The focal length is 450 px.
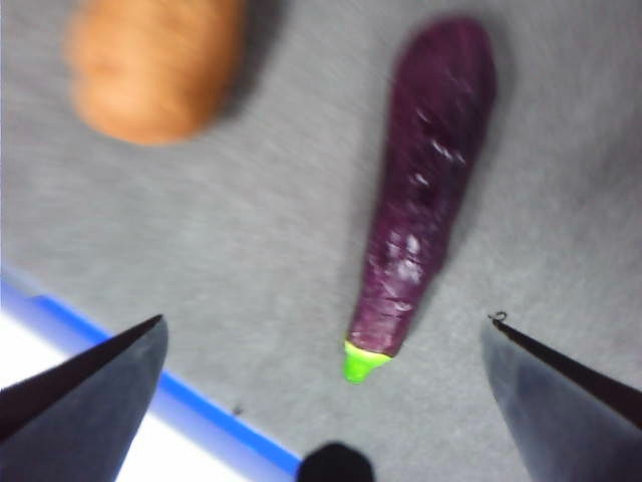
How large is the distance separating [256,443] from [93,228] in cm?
15.6

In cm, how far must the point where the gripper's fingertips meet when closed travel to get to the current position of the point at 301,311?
11.1

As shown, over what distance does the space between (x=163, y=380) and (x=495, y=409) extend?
188 millimetres

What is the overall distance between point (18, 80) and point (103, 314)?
14.0 centimetres

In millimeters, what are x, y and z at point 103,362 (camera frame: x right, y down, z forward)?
(-48, 26, 98)

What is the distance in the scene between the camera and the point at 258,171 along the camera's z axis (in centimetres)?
23.2

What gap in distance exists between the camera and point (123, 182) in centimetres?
25.0

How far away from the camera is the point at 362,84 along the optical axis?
0.701 feet

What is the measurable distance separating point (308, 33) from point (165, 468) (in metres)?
0.267

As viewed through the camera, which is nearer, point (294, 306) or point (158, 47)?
point (158, 47)

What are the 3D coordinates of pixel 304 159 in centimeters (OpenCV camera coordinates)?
(-1.2, -4.0, 22.6)

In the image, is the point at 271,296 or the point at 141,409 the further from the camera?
the point at 271,296

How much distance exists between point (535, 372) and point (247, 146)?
0.173 m

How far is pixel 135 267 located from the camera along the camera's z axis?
25.9 centimetres

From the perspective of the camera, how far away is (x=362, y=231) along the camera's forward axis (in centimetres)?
22.7

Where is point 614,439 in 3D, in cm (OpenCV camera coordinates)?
(5.2, 3.7, 8.3)

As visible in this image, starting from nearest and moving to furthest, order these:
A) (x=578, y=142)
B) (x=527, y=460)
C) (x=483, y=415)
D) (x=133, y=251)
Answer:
(x=527, y=460)
(x=578, y=142)
(x=483, y=415)
(x=133, y=251)

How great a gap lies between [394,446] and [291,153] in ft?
0.547

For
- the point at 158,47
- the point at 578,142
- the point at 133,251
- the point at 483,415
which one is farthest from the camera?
the point at 133,251

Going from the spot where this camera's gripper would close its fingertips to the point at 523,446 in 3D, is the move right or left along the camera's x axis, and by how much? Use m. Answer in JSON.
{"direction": "right", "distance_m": 0.048}

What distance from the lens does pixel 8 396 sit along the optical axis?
83 millimetres

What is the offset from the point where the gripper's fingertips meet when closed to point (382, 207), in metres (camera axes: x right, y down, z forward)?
(0.023, -0.039, 0.055)

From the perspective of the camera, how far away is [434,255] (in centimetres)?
19.1

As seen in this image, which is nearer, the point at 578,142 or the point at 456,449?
the point at 578,142

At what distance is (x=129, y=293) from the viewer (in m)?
0.264

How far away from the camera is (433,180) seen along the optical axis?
0.179 meters

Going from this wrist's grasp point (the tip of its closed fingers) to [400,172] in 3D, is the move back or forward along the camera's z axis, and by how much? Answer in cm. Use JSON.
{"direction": "forward", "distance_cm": 4.7}
